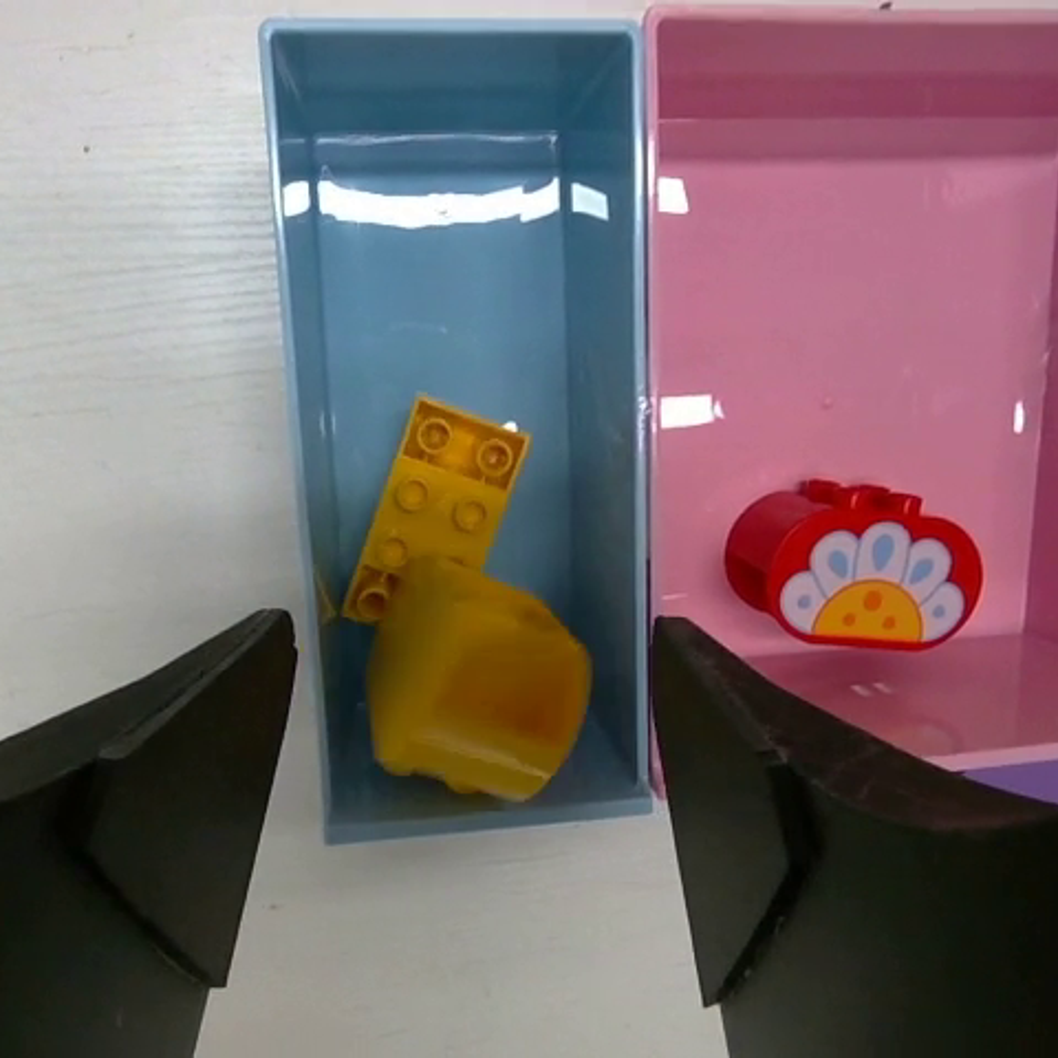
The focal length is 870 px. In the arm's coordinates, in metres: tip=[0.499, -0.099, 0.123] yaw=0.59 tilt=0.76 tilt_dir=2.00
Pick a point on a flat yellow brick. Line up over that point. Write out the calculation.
Flat yellow brick: pixel (439, 497)
Spot straight below the gripper: (452, 598)
Error right in the picture ≈ 0.000 m
Error up in the picture ≈ 0.017 m
Picture right, in the arm's axes = (cos(yaw), sin(yaw)) = (cos(0.59), sin(0.59)) = (0.831, 0.556)
Picture up, in the arm's axes = (-sin(yaw), cos(yaw)) = (-0.556, 0.831)
Move = error right × picture right + error up × picture up = 0.000 × (0.831, 0.556) + 0.017 × (-0.556, 0.831) = (-0.009, 0.014) m
Goal = tip + move = (0.499, -0.099) + (-0.009, 0.014) = (0.490, -0.085) m
Distance to move = √((-0.009)² + 0.014²) = 0.017 m
Lined up before the move (within 0.02 m)? 0.017 < 0.02, so yes
